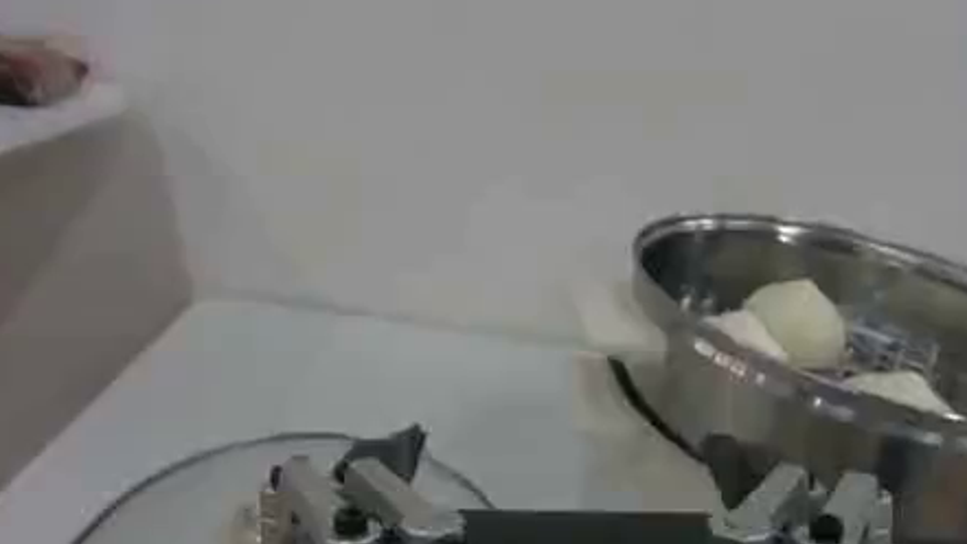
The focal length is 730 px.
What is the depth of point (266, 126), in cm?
71.5
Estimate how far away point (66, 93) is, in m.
0.64
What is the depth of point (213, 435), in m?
0.58
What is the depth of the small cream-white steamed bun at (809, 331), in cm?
49.1
